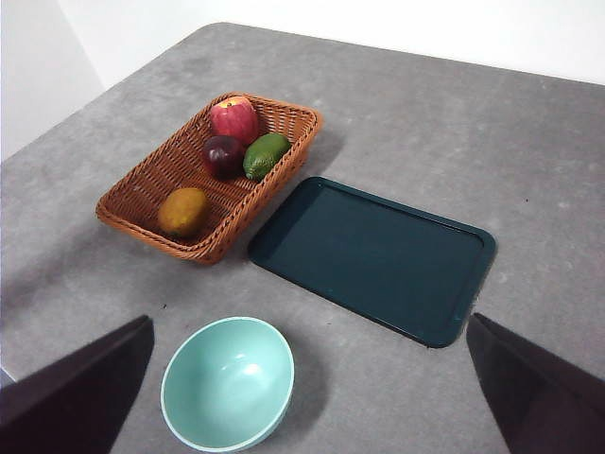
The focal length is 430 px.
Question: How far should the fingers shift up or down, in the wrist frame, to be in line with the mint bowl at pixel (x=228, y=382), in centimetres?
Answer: down by 22.8 cm

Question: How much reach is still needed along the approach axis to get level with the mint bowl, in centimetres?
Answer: about 23.7 cm

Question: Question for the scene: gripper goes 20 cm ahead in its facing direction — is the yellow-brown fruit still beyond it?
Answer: yes

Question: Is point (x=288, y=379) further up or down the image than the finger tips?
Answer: down

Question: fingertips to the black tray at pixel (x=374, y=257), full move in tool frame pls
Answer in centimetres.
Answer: right by 7.6 cm / down by 14.6 cm / forward by 35.2 cm

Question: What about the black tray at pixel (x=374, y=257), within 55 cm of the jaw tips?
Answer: yes

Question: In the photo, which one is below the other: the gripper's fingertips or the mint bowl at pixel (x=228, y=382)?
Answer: the mint bowl at pixel (x=228, y=382)

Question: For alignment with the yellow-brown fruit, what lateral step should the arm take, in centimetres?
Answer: left by 15.7 cm

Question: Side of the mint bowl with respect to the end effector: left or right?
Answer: left

